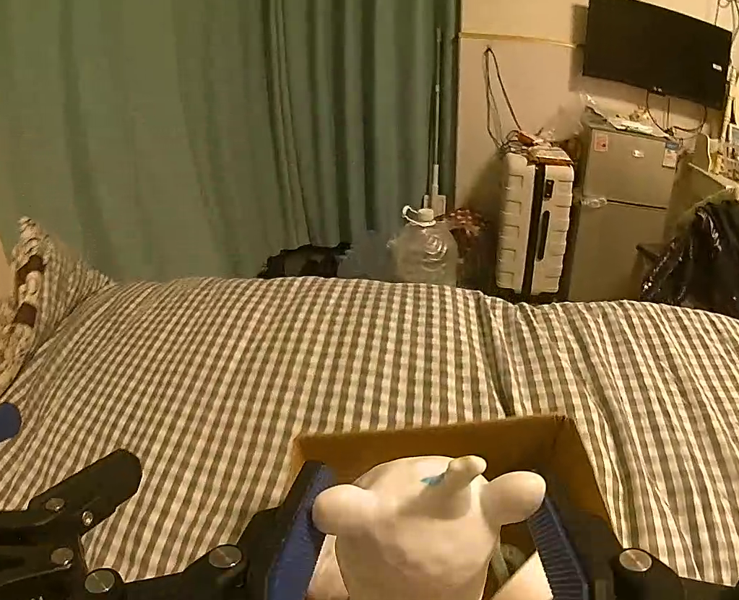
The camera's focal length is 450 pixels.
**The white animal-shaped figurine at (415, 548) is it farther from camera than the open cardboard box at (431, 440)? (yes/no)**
no

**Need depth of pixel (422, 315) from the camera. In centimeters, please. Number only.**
60.3

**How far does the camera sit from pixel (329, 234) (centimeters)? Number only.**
240.6

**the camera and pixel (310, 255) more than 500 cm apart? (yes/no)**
no

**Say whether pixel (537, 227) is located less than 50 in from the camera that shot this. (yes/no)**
no

